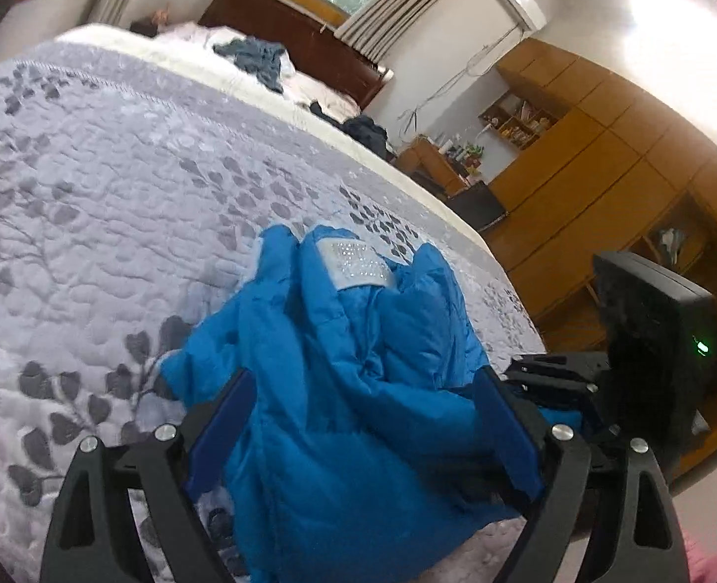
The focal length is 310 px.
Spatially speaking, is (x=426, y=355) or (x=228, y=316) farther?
(x=228, y=316)

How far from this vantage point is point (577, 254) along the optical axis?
150.5 centimetres

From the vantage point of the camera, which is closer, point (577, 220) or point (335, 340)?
point (335, 340)

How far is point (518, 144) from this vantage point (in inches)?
97.95

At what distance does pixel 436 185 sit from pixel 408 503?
2490mm

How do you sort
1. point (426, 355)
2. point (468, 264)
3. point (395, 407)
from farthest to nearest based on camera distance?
point (468, 264) → point (426, 355) → point (395, 407)

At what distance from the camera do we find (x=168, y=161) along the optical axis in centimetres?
25.2

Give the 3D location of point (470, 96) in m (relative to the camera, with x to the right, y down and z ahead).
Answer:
(1.206, -2.118, 2.660)

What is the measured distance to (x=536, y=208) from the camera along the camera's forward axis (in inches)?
70.17

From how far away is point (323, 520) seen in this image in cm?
11.0

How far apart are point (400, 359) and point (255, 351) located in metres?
0.075

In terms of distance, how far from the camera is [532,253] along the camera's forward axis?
1757 mm

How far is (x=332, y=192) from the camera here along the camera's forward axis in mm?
446

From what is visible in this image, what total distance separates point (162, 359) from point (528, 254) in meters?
2.061

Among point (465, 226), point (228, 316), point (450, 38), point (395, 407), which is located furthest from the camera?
point (450, 38)

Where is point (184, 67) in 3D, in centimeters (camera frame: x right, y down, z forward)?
(-33.9, -43.0, 39.6)

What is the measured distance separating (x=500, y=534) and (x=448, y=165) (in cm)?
277.0

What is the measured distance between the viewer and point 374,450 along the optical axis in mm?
128

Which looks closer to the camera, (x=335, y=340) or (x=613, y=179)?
(x=335, y=340)

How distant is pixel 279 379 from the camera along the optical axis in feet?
0.465

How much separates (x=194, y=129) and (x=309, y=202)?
0.618 ft

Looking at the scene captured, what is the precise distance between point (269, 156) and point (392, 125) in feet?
9.537

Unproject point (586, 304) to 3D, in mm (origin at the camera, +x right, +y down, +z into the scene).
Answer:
(1465, 86, 1566)
